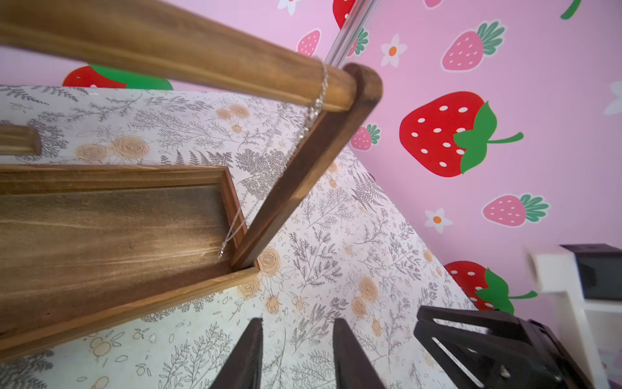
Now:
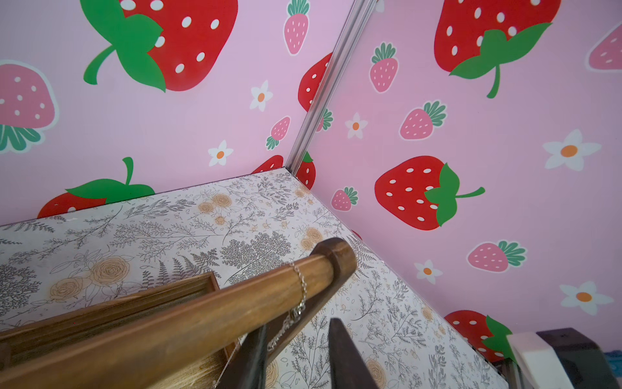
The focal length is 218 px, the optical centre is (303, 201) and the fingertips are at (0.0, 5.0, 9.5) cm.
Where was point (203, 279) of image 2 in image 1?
[217, 171]
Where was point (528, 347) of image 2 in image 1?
[544, 251]
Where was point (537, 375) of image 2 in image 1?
[544, 276]
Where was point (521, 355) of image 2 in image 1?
[532, 257]
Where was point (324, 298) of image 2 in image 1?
[340, 132]
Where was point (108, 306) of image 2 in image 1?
[129, 169]
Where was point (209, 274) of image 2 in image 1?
[224, 168]
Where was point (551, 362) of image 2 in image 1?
[565, 266]
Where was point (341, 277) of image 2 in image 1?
[362, 98]
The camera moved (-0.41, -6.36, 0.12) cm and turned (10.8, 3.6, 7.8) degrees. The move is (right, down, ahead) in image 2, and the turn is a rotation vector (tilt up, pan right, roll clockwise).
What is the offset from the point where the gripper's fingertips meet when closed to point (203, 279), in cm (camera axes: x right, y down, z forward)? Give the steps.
Match in image 1: (217, 171)
Lens distortion: small, but non-square pixels can throw off triangulation
Depth: about 30.3 cm
Right of the camera: about -13.9 cm
Down from the camera: about 10.1 cm
Offset = (right, down, depth) - fingertips = (-13.9, 10.1, 30.3) - (0.0, 5.0, 9.5) = (-13.9, 5.1, 20.8) cm
Between the fingers? no
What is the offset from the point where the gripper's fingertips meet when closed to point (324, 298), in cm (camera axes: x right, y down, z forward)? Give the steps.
Match in image 1: (340, 132)
Lens distortion: small, but non-square pixels can throw off triangulation
Depth: about 12.0 cm
Right of the camera: about 1.2 cm
Down from the camera: about 5.0 cm
Offset = (right, down, depth) - fingertips = (1.2, 5.0, 12.0) - (0.0, 5.0, 9.5) = (1.2, 0.0, 2.5) cm
Between the fingers? no
